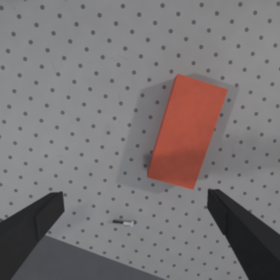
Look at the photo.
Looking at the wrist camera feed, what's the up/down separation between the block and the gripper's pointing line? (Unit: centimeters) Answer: 4.5 centimetres up
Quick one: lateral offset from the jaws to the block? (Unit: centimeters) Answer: 4.8 centimetres right
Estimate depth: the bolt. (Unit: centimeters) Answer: approximately 22.1 centimetres
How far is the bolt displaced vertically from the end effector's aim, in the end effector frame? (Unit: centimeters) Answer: 7.3 centimetres down
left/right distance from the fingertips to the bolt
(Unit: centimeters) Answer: 2.3 centimetres left
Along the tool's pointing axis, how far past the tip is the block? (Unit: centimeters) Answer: approximately 5.6 centimetres
